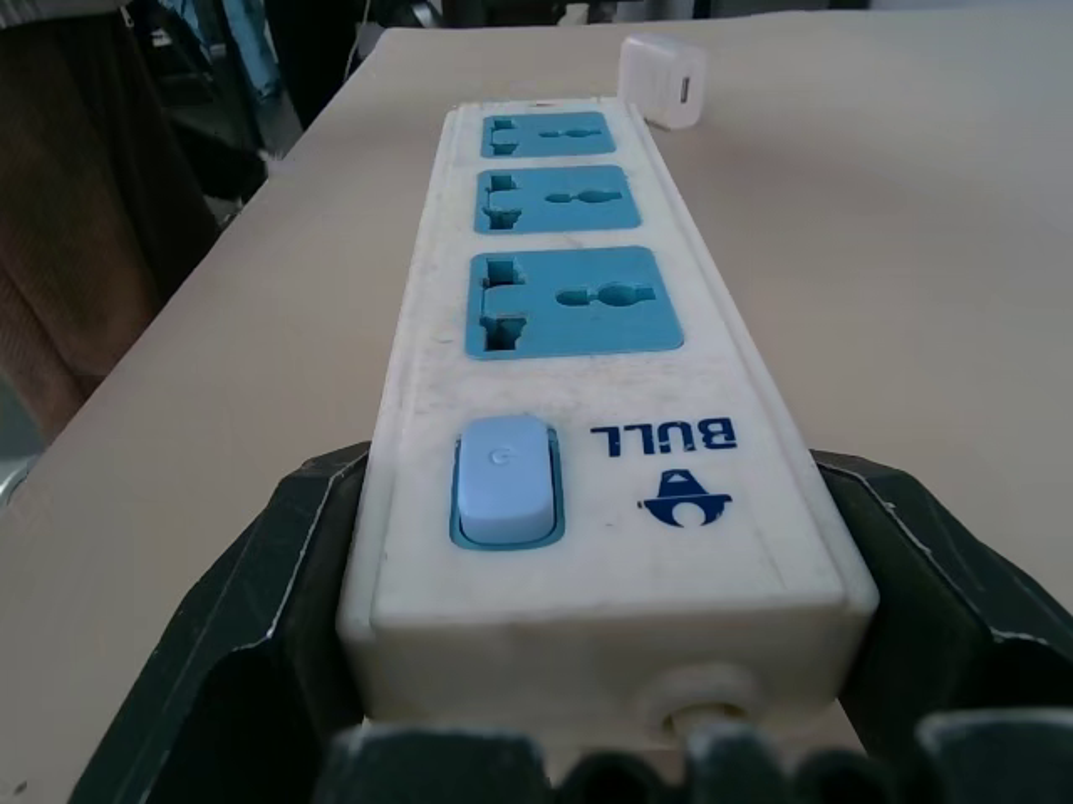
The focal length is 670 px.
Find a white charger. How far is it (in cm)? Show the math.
Pixel: (661, 82)
Edge pixels: (659, 125), (665, 37)
Apparent span = √((665 − 659)² + (125 − 37)²) = 88 px
True span ≈ 4.3 cm
Distance = focal length × true span / apparent span = 670 × 4.3 / 88 = 32.7 cm
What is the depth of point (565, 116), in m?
0.183
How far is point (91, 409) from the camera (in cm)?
17.6
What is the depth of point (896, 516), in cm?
6.9
